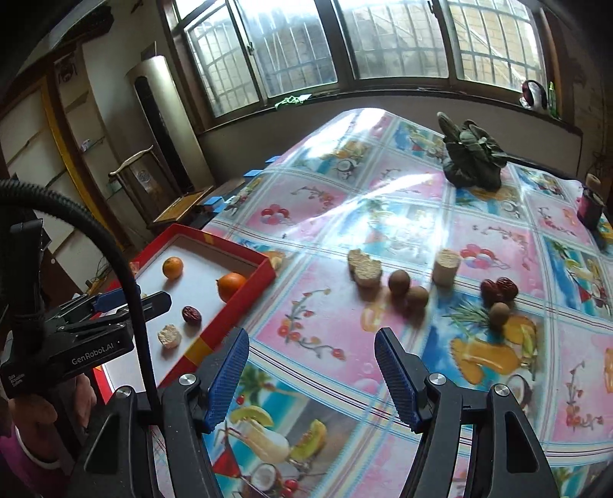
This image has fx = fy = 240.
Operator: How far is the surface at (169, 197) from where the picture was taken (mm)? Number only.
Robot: 1552
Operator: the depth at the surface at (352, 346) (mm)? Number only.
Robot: 195
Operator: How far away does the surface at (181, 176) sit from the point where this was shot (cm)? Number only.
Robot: 159.7
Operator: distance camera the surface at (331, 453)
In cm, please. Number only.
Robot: 13.4
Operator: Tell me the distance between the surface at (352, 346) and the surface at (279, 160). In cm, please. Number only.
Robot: 40.0
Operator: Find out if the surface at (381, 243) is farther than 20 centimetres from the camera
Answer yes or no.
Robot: yes
